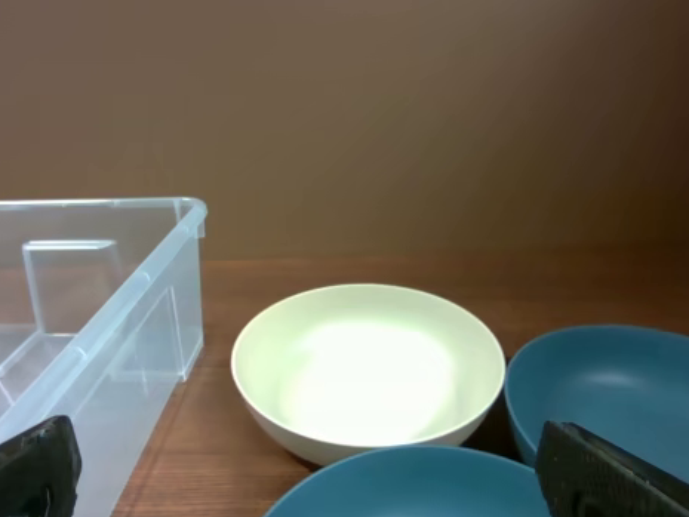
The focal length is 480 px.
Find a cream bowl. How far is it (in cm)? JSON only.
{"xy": [369, 363], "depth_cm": 42.3}
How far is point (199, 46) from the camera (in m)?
0.528
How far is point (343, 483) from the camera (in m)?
0.266
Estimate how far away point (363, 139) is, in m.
0.576
